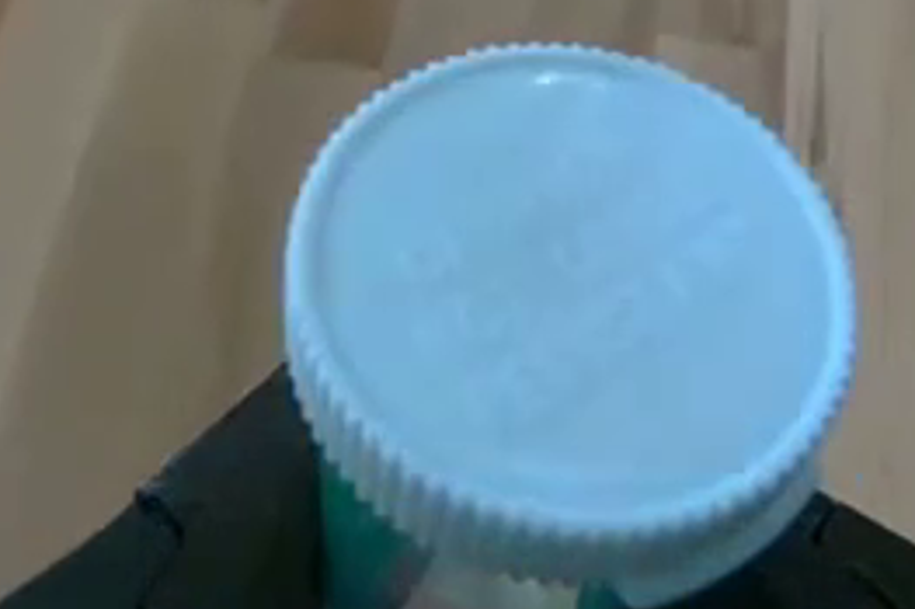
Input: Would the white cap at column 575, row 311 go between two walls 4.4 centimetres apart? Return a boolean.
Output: True
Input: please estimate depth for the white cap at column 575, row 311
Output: About 61 millimetres
